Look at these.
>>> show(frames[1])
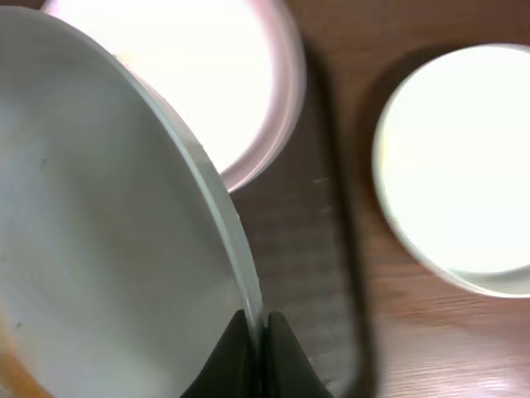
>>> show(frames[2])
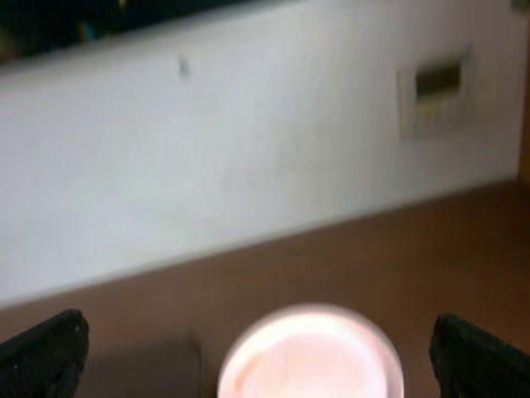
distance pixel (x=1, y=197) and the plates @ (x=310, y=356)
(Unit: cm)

About 55.6 centimetres.

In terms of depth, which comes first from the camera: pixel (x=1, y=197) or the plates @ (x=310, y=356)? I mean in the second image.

The plates @ (x=310, y=356).

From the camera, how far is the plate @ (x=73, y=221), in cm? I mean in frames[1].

About 13.0 centimetres.

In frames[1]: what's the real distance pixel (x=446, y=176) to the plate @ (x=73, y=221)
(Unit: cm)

About 25.4 centimetres.

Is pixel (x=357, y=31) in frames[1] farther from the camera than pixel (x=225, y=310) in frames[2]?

No.

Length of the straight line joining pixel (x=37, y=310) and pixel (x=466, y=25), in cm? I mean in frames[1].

About 35.3 centimetres.

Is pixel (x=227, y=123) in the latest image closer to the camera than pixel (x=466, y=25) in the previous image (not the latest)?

No.

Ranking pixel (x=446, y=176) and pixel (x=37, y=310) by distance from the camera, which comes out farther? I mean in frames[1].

Pixel (x=446, y=176).

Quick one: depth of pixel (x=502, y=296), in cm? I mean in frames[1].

About 26.1 centimetres.

